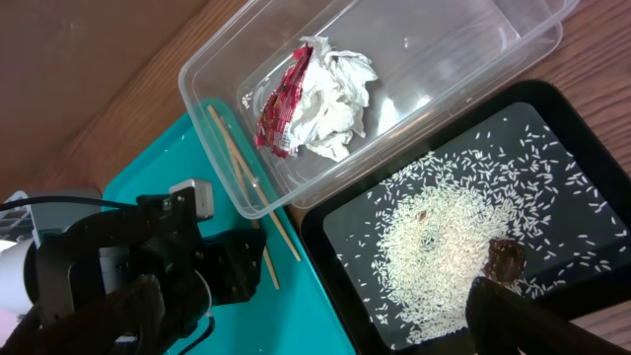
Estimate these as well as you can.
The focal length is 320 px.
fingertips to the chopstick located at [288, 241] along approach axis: 24.9 centimeters
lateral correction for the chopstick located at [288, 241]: left
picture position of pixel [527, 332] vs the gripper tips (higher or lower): lower
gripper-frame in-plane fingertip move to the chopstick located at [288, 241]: left: 3.1 centimeters, down: 16.2 centimeters
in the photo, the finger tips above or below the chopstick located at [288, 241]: below
